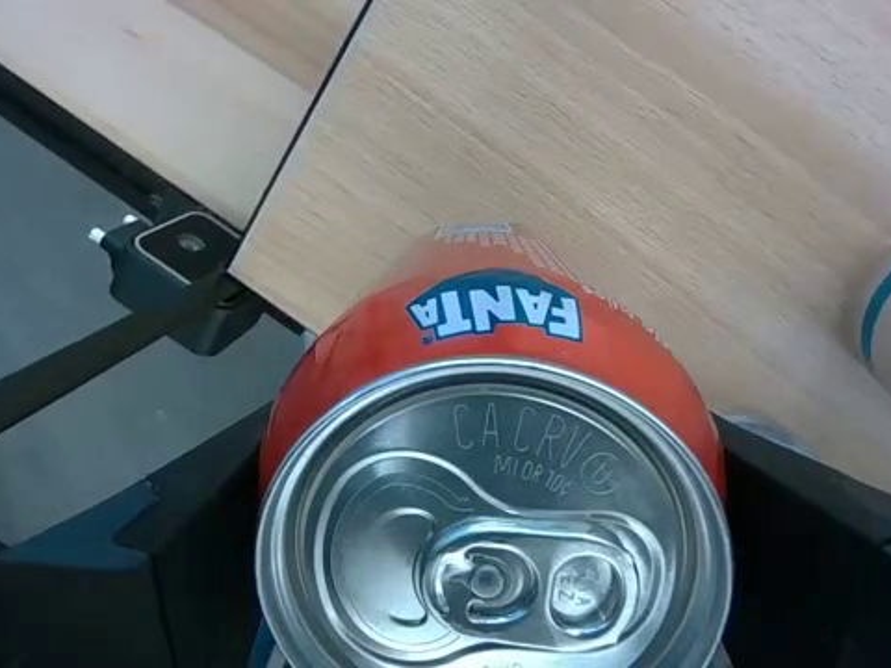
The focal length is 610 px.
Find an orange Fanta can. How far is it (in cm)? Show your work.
Location: (490, 492)
Edges: (264, 447), (721, 447)
Size in the image = 721 − 264 = 457 px
Real size ≈ 5.8 cm
Depth = focal length × real size ÷ size in the image = 610 × 5.8 ÷ 457 = 7.7 cm
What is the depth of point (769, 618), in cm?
7.6
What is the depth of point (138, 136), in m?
0.254
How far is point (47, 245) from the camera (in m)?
0.299
